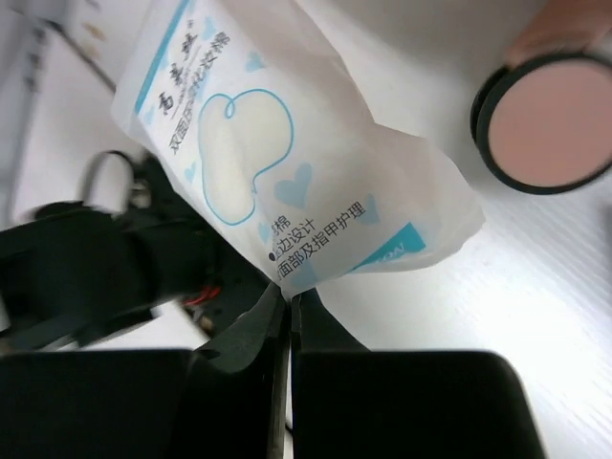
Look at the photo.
**Which is nearer the gripper: the pink caster wheel, or the packet?**
the packet

